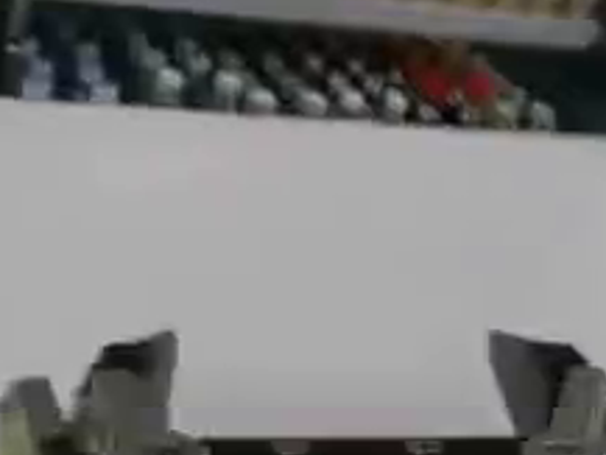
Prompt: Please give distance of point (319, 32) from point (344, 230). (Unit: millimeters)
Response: Estimated: 991 mm.

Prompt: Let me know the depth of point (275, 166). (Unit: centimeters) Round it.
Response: 54 cm or so.

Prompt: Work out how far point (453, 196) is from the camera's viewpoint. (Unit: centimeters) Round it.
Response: Maybe 57 cm.

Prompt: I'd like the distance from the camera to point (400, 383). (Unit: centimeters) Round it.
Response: Close to 39 cm.

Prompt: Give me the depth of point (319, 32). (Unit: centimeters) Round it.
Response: Roughly 144 cm from the viewpoint.

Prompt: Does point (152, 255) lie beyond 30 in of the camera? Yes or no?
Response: no

